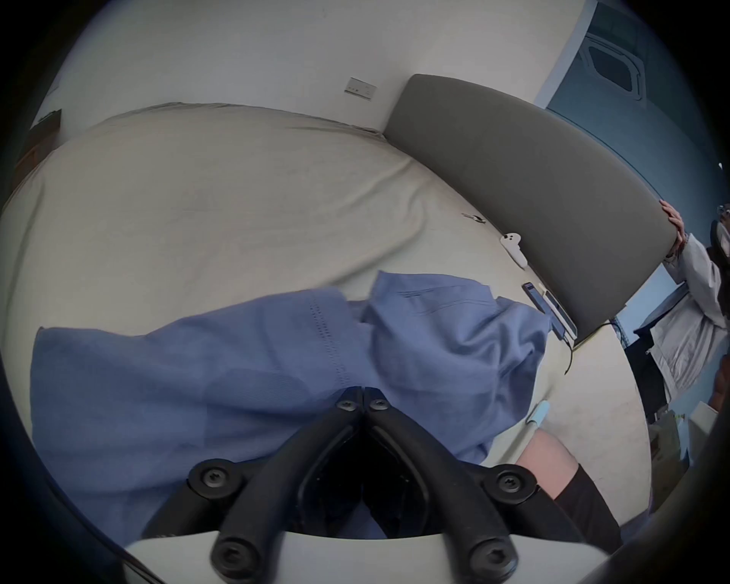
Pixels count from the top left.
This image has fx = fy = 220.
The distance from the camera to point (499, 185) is sixty-two centimetres.
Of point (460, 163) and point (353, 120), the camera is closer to point (460, 163).
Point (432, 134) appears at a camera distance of eighty-two centimetres.
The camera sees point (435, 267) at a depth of twenty-seven centimetres.
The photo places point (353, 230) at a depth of twenty-five centimetres.
